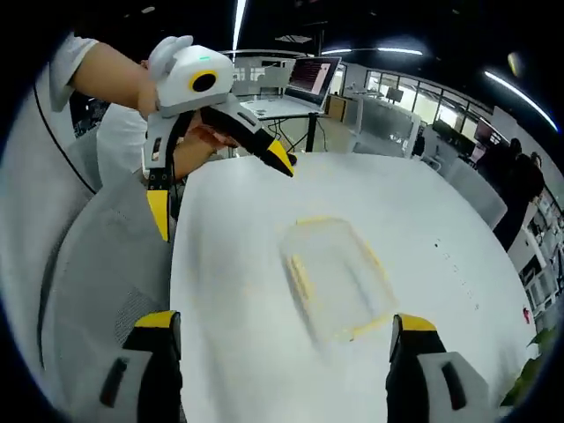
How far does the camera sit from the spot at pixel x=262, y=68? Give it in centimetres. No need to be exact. around 377 cm
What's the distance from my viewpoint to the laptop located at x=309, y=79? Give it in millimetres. around 602 mm
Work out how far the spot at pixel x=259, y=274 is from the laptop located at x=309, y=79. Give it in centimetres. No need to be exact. around 77 cm
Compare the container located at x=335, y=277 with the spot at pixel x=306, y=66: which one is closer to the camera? the container located at x=335, y=277
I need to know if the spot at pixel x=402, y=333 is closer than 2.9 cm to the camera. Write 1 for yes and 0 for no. 0
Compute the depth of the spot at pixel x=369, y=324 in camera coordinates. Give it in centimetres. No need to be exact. around 23 cm
